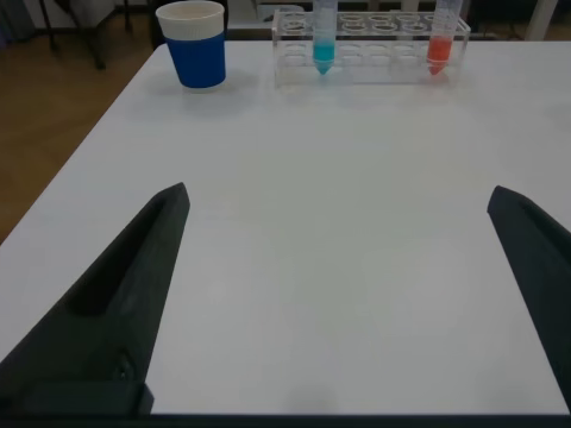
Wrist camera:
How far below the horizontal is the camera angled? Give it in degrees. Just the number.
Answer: 44
